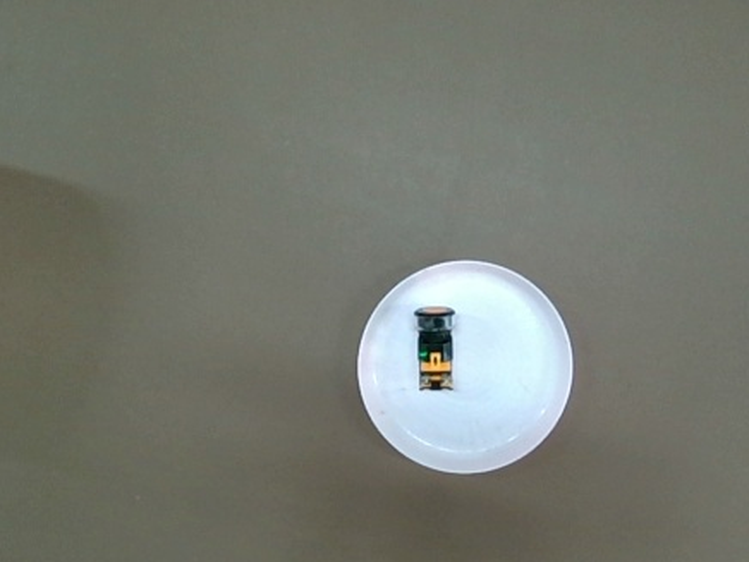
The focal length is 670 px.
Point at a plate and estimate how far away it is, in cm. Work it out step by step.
Position in the image: (504, 403)
Opposite edges: (358, 367), (571, 367)
Size in pixels = 571 - 358 = 213 px
Actual size ≈ 18.5 cm
Depth = focal length * actual size / size in pixels = 670 * 18.5 / 213 = 58.2 cm
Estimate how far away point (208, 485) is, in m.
0.613
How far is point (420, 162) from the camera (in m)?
0.572
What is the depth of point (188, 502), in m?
0.616
